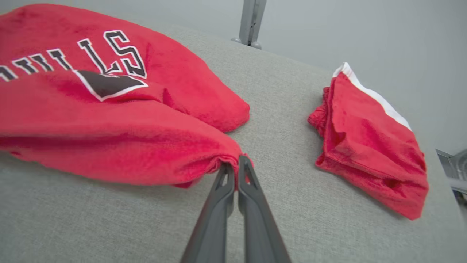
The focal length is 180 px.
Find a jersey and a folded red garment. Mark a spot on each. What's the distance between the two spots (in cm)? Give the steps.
Jersey: pixel (109, 120), depth ≈ 12.8 cm
Folded red garment: pixel (368, 143), depth ≈ 20.2 cm
Gap in the image plane ≈ 24.5 cm
Depth gap = 20.2 − 12.8 = 7.4 cm
Total distance = √(gap in the image plane² + depth gap²) = √(24.5² + 7.4²) = 25.6 cm
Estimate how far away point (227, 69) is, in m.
0.299
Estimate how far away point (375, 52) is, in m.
0.543
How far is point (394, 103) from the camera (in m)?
0.337
